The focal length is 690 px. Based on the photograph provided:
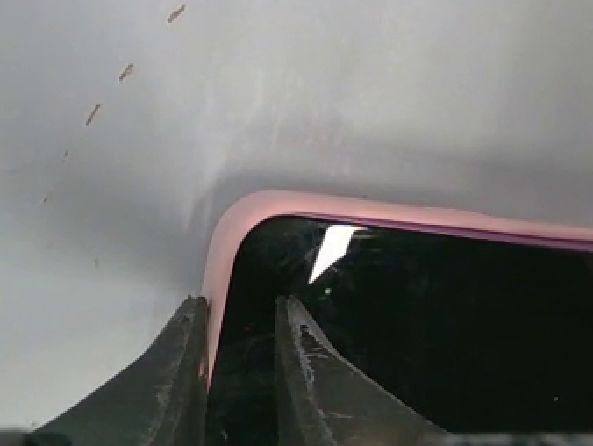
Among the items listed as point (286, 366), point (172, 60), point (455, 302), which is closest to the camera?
point (286, 366)

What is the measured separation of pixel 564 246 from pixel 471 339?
0.032 m

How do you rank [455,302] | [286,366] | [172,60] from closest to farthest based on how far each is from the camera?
[286,366] < [172,60] < [455,302]

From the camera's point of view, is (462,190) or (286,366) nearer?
(286,366)

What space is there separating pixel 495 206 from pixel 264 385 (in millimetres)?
75

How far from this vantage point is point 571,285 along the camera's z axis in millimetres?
177

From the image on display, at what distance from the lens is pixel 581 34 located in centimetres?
17.6

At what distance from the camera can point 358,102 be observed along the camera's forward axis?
0.159m

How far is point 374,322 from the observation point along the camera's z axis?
162 millimetres

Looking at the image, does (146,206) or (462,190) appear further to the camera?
(462,190)

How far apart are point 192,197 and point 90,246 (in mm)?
24

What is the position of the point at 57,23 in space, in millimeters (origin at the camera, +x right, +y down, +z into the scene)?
(-47, -39, 131)

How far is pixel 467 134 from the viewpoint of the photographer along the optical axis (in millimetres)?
172

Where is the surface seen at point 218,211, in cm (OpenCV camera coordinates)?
(-1.8, -0.3, 15.3)

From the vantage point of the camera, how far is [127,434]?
0.077 meters

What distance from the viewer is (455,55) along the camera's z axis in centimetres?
16.5

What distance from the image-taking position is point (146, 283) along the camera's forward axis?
0.497ft

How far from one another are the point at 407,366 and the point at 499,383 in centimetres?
2.9

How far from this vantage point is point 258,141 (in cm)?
15.2

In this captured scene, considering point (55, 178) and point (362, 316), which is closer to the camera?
point (55, 178)

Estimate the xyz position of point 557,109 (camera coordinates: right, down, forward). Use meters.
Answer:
(0.066, -0.029, 0.179)

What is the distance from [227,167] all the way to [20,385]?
0.066 m

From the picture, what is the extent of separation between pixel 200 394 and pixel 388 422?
44 millimetres
